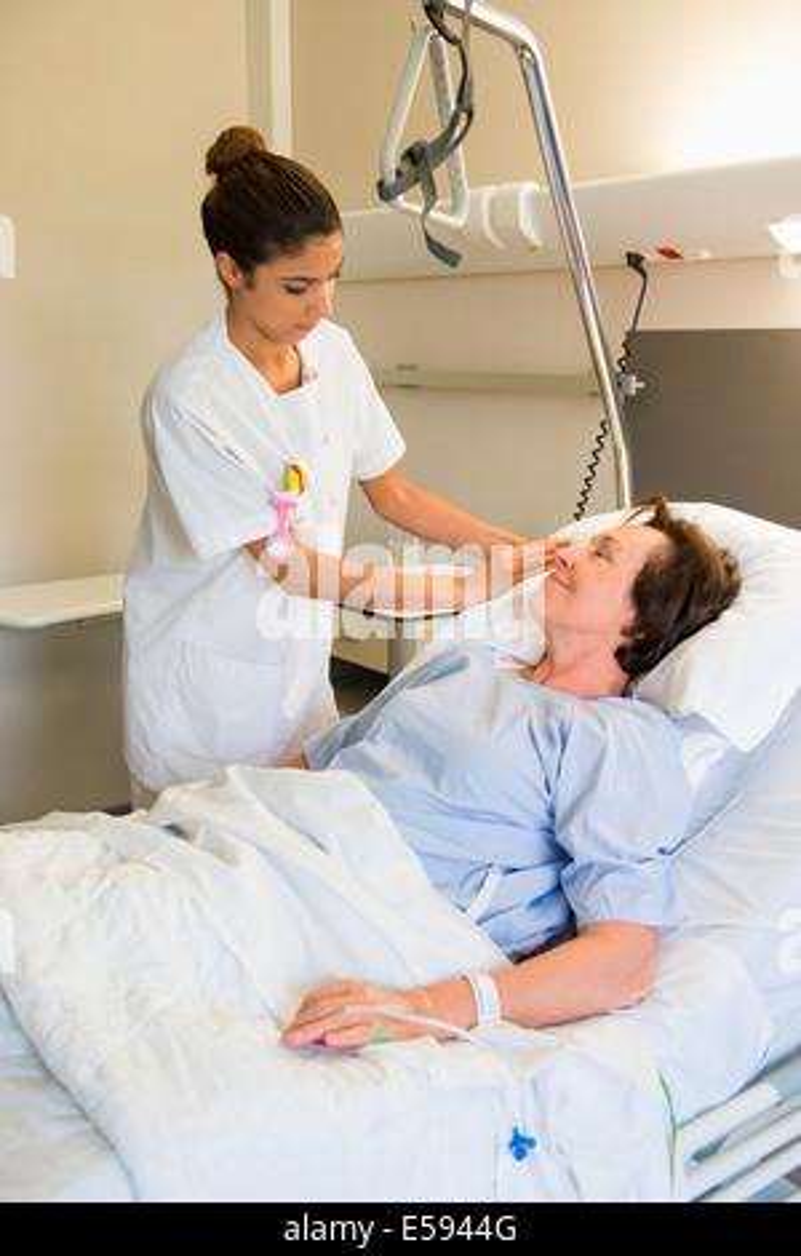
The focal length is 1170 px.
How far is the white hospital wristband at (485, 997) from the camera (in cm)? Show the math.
Edges: (480, 973), (491, 1026)
Real span ~ 5.5 cm
Span in the image = sqrt((491 - 480)**2 + (1026 - 973)**2) = 54 px
Distance = focal length * real span / span in the image = 1170 * 5.5 / 54 = 119.2 cm
